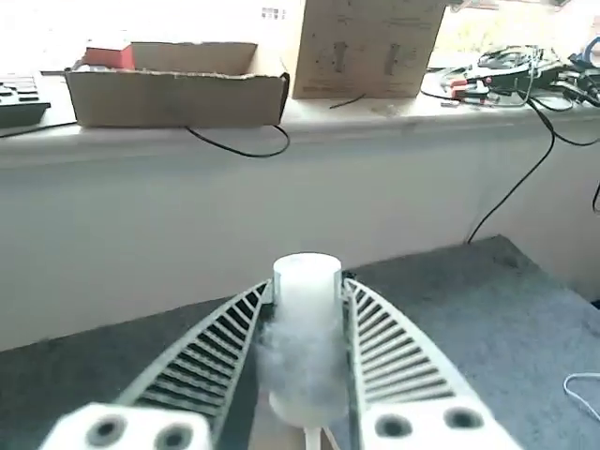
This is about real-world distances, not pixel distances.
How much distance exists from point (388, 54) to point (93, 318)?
46.7cm

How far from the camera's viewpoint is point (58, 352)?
1.607 feet

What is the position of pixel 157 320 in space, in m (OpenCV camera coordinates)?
(-0.182, 0.123, 0.542)

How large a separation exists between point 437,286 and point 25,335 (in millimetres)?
545

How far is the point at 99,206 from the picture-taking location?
17.15 inches

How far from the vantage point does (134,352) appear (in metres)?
0.500

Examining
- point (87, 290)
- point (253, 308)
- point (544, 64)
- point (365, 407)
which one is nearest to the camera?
point (365, 407)

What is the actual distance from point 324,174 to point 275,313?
41.8 centimetres

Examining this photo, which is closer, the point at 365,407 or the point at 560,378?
the point at 365,407

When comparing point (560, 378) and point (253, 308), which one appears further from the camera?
point (560, 378)

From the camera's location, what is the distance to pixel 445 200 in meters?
0.661

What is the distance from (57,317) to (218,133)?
290 mm

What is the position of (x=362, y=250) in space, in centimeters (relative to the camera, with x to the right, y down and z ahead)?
(9.7, 4.1, 64.9)

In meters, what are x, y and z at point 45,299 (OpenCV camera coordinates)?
(-0.279, 0.083, 0.467)

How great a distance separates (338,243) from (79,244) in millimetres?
336

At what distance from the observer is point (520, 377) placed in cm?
51.9

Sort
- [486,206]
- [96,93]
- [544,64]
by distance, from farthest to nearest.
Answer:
[486,206] > [544,64] > [96,93]

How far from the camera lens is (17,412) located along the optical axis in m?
0.427

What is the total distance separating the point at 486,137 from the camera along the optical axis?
0.611m

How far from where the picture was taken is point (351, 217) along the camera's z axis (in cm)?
59.7

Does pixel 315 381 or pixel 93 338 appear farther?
pixel 93 338

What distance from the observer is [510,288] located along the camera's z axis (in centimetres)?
65.7

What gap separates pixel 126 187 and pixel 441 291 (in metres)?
0.460
